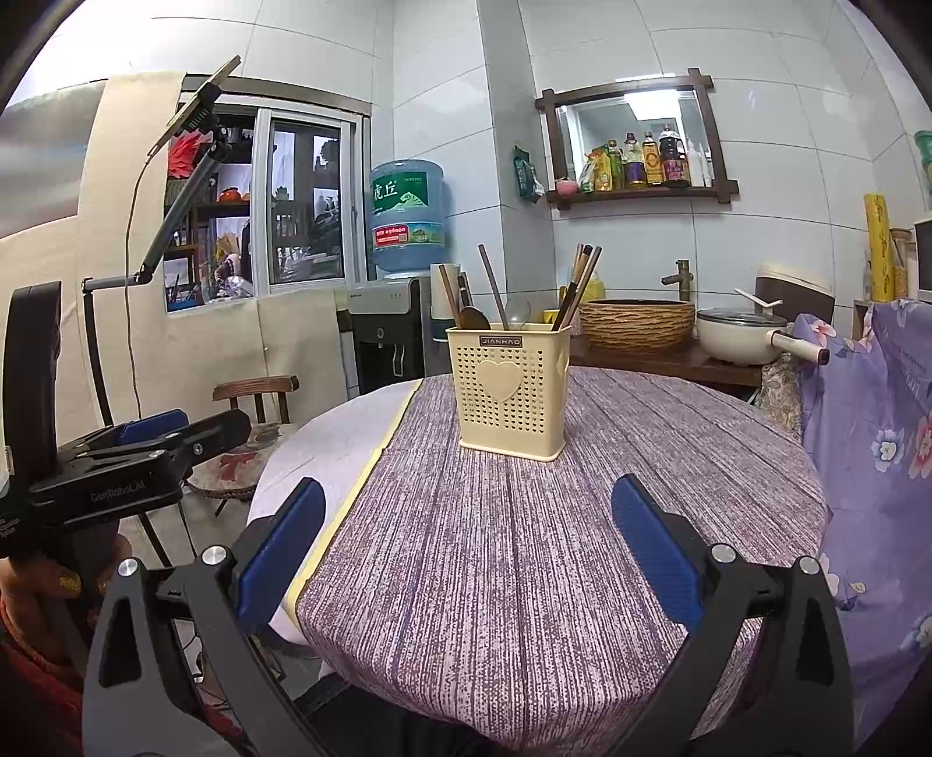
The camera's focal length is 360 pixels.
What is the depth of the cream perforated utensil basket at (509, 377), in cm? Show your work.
Physical size: about 13.5 cm
Edge pixels: (455, 392), (565, 392)
Size in pixels = 565 - 455 = 110 px
Depth = focal length * physical size / size in pixels = 360 * 13.5 / 110 = 44.2 cm
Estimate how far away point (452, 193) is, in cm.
116.8
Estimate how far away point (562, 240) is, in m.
1.370
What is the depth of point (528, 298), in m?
1.251
